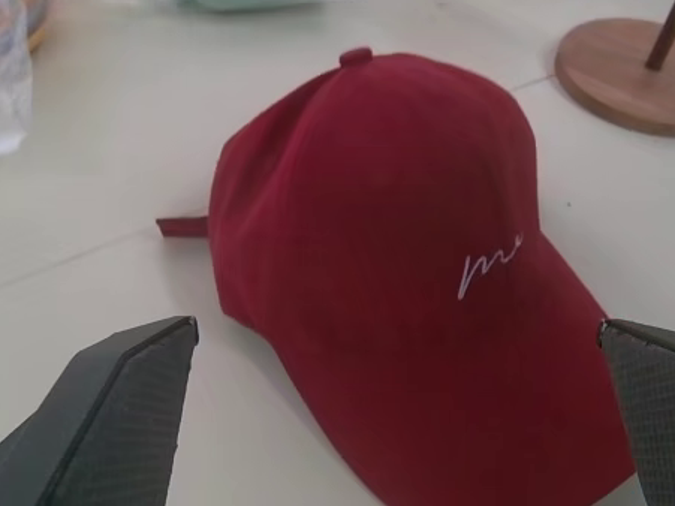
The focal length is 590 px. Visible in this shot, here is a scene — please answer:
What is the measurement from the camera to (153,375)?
0.269 feet

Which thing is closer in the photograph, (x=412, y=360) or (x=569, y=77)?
(x=412, y=360)

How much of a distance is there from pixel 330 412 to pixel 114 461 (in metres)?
0.17

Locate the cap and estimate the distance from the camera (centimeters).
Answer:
(412, 283), 21.9 centimeters

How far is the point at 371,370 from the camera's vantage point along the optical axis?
233 millimetres

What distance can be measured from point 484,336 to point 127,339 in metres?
0.17

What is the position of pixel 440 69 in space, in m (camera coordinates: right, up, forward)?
(0.042, 0.074, 0.243)

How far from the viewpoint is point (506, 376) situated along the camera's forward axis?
0.23 m

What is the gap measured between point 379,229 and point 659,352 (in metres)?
0.14

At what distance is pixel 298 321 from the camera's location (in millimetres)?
233

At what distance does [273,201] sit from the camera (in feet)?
0.75

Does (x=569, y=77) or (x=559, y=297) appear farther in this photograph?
(x=569, y=77)

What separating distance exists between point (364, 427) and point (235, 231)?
96 mm

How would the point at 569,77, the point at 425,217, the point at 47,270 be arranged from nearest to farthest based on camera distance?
1. the point at 425,217
2. the point at 47,270
3. the point at 569,77

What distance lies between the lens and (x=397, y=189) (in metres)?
0.21

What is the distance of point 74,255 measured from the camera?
31.2 centimetres

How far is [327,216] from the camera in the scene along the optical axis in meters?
0.22

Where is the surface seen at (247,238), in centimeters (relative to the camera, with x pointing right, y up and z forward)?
(-3.6, 0.5, 23.9)
